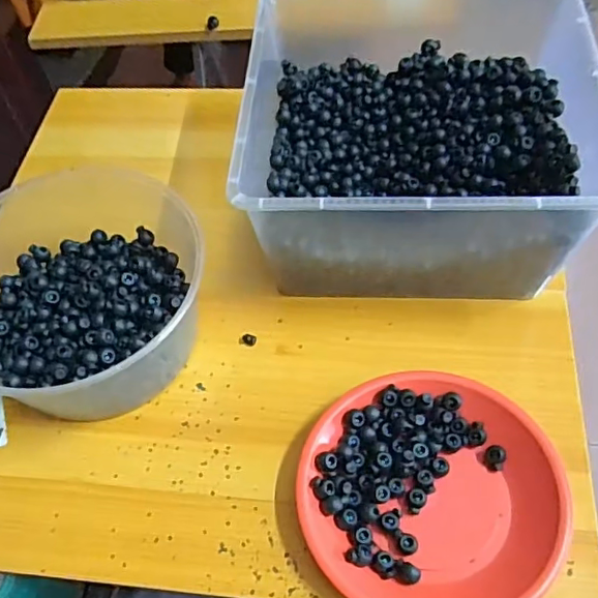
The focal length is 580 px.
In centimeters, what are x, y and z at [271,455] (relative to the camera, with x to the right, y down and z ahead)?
(-2.3, 13.1, 46.7)

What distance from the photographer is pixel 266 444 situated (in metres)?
0.473

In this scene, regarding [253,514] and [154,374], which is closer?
[253,514]

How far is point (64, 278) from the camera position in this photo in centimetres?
52.6

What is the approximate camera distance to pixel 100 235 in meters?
0.569

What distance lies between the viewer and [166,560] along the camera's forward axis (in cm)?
42.2

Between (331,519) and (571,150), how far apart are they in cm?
36.5

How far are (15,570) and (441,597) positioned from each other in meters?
0.322

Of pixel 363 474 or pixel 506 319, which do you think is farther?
pixel 506 319

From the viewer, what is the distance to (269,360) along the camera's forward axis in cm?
52.1

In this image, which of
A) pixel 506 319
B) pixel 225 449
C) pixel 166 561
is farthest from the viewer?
pixel 506 319

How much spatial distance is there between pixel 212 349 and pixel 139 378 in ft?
0.239

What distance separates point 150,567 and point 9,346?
22.9cm

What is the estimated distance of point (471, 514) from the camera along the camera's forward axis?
43.1 cm

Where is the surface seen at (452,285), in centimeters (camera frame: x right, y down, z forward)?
(13.9, -1.0, 53.4)

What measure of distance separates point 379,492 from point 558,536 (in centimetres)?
12.8

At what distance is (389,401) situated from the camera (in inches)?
18.27

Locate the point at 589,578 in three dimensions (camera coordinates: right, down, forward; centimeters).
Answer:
(20.9, 20.2, 39.8)

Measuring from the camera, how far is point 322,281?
0.525 m

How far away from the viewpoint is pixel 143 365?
491 mm

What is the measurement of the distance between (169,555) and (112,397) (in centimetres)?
14.2

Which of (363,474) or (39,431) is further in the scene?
(39,431)

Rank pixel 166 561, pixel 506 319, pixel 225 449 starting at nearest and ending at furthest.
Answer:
1. pixel 166 561
2. pixel 225 449
3. pixel 506 319
